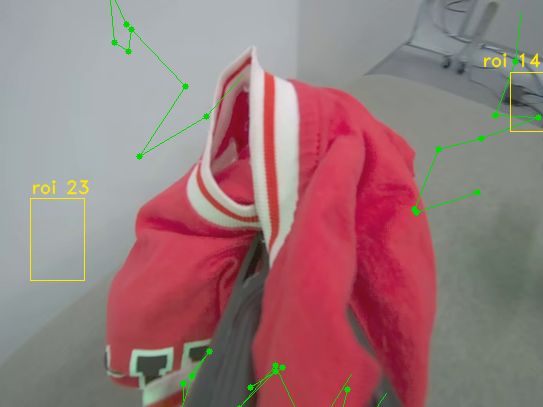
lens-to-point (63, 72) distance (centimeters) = 27.2
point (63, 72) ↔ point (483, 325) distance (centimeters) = 47.6
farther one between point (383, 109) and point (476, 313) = point (383, 109)
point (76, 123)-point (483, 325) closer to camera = point (483, 325)
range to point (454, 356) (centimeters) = 24.2
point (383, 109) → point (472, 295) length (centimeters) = 33.1
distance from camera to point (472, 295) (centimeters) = 27.3
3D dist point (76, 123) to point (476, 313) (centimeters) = 46.0
